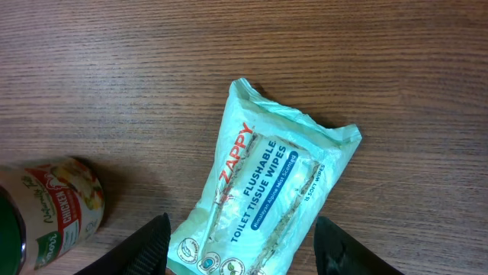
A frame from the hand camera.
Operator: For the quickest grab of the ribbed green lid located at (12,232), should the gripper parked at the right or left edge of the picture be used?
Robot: left
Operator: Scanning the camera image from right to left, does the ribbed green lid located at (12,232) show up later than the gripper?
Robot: yes
